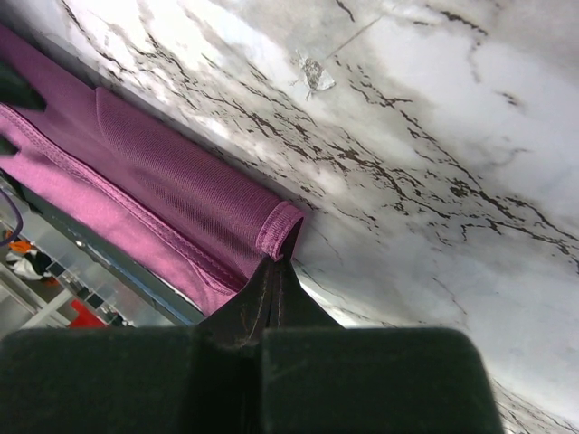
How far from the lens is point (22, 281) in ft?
6.113

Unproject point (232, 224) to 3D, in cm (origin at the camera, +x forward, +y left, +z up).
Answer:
(12.5, 2.1, -0.2)

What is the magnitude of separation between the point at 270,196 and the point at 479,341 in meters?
0.082

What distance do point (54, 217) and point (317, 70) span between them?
428mm

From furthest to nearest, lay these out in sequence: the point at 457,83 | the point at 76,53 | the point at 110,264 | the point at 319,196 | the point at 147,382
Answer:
the point at 110,264 → the point at 76,53 → the point at 319,196 → the point at 457,83 → the point at 147,382

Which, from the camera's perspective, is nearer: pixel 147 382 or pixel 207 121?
pixel 147 382

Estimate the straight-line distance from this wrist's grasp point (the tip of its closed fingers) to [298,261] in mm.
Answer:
10

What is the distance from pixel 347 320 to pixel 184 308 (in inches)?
9.55

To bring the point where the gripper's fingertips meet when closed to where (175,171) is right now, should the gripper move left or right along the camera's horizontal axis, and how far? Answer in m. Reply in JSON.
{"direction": "left", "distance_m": 0.036}

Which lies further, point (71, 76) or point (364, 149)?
point (71, 76)

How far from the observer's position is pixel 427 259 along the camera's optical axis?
0.100m

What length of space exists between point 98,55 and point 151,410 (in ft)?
0.430

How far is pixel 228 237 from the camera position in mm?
141

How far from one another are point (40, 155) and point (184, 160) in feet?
0.467

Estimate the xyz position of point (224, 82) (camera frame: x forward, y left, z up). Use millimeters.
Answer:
(97, 18, 37)

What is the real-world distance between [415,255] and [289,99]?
5.6 cm

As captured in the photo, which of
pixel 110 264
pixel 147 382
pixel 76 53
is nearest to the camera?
pixel 147 382

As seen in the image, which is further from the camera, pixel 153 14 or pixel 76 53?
pixel 76 53

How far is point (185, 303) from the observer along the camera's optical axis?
1.096 feet

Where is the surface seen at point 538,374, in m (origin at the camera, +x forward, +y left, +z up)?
(0.107, -0.075, -0.048)

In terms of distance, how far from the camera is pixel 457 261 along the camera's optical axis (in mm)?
94

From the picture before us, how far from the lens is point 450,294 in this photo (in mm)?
105

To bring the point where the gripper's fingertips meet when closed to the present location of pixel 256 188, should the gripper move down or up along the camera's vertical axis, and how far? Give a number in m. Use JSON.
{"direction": "up", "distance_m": 0.030}

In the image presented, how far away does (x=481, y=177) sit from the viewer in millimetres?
73

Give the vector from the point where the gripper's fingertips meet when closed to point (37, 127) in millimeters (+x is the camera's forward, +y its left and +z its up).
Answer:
(33, 126, 67)

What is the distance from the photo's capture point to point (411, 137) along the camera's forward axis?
0.076 metres

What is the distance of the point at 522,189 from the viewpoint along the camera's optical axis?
70 millimetres
